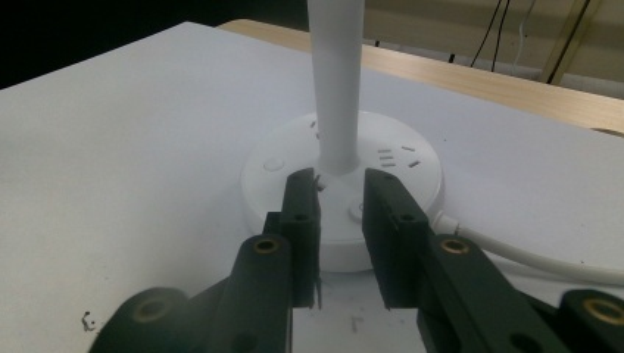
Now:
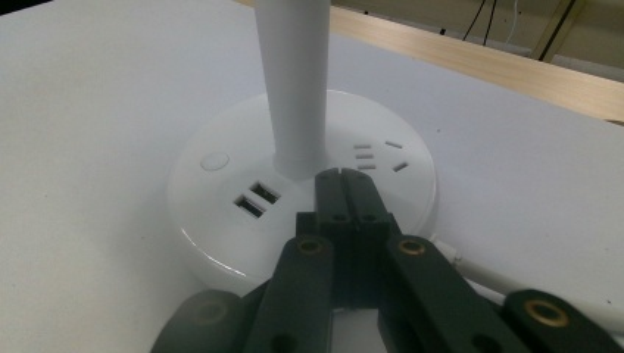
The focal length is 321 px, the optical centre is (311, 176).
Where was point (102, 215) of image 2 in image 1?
[184, 210]
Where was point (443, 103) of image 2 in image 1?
[449, 119]
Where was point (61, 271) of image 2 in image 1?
[160, 249]
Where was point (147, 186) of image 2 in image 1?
[215, 188]
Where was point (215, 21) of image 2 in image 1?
[253, 59]
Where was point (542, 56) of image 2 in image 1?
[552, 75]
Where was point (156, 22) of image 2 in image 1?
[204, 62]
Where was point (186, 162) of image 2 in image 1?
[252, 166]
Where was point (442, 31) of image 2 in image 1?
[451, 58]
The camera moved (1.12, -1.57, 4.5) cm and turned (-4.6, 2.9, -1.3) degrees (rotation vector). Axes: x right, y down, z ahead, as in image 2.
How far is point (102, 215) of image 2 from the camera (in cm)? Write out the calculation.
Match in image 1: (184, 210)
Lens distortion: small
Without the rotation = (184, 210) rotated by (4.6, -2.9, 1.3) degrees = (165, 181)
Disparity in x = 165 - 102 = 63 px
Pixels from centre = 165 - 311 = -146 px
Depth = (focal length × move right - pixels from centre × move ahead) / disparity = (321 × 1.12 - (-146) × 4.5) / 63 = (359.52 - (-657)) / 63 = 1016.52 / 63 = 16.1 cm
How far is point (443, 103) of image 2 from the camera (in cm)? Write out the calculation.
Match in image 1: (449, 119)
Lens distortion: small
Without the rotation = (449, 119) rotated by (4.6, -2.9, 1.3) degrees = (434, 96)
Disparity in x = 434 - 443 = -9 px, too small to triangulate
Depth ≈ 21.4 cm
